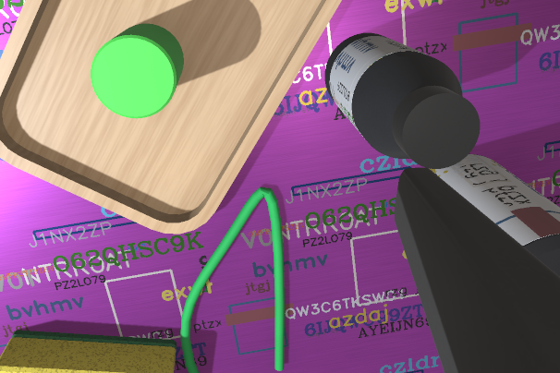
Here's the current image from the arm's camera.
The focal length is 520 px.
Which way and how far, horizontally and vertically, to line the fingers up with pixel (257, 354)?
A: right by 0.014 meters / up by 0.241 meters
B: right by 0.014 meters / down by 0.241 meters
B
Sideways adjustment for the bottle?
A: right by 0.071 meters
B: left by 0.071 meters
A
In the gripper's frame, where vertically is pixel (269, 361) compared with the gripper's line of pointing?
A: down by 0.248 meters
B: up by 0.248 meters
A
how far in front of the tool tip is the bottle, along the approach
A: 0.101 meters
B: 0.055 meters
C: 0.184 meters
A
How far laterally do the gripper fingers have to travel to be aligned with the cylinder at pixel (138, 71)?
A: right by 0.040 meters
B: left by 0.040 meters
B
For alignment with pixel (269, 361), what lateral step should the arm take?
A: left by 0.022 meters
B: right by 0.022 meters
B
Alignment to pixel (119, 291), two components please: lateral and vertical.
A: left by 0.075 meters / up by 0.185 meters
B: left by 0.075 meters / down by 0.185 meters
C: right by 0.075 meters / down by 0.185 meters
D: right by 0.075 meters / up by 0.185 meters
B
